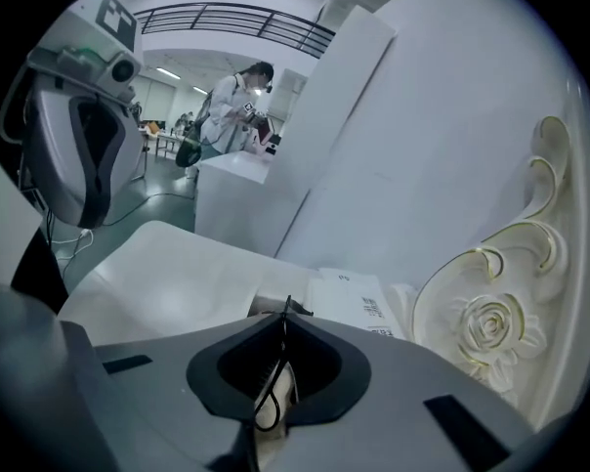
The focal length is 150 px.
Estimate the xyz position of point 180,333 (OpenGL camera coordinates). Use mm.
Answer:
(-134, -115, -125)

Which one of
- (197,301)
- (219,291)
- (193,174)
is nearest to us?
(197,301)

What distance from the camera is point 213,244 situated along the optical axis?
0.262 meters

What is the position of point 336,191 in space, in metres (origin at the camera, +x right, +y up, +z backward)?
(0.150, 0.162, -0.511)

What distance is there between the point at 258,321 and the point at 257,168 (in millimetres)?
1038

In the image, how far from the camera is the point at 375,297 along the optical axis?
0.178 meters

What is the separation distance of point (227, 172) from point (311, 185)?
449 mm

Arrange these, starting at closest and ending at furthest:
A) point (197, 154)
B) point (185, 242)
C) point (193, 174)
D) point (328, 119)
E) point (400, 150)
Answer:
point (185, 242) < point (400, 150) < point (328, 119) < point (197, 154) < point (193, 174)

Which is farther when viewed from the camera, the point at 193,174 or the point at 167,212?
the point at 193,174

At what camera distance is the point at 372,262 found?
0.274 metres

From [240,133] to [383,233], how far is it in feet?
4.336

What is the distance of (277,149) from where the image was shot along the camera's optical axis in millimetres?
657

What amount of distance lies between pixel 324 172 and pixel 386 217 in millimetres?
477

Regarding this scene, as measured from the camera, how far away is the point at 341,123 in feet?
1.959

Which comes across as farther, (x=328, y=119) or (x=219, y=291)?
(x=328, y=119)

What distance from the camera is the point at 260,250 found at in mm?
977

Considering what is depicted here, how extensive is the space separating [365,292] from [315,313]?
88 millimetres

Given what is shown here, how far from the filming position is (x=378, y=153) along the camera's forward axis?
13.51 inches

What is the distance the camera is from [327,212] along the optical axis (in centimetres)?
52.8

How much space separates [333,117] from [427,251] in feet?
2.327

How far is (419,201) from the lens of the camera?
0.209 m

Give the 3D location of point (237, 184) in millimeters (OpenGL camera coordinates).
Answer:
(-304, 279, -735)

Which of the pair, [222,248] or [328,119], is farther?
[328,119]
